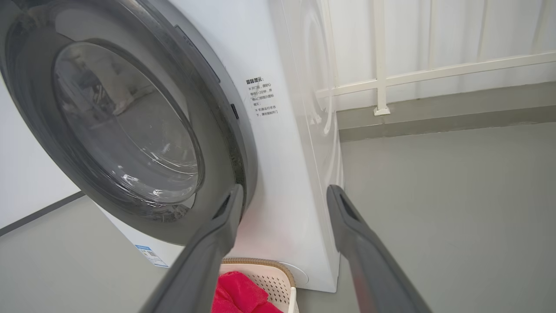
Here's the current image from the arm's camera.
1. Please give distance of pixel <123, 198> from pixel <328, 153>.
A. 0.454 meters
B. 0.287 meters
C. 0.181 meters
A. 0.454 meters
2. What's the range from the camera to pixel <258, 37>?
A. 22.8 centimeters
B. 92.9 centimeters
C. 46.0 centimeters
A. 22.8 centimeters
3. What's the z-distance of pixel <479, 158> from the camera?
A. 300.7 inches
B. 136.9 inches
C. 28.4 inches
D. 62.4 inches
C. 28.4 inches
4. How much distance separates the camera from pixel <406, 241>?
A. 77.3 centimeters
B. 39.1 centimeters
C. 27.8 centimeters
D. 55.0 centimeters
D. 55.0 centimeters
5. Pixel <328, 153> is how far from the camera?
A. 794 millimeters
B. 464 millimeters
B. 464 millimeters
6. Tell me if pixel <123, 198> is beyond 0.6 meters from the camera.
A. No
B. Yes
A. No
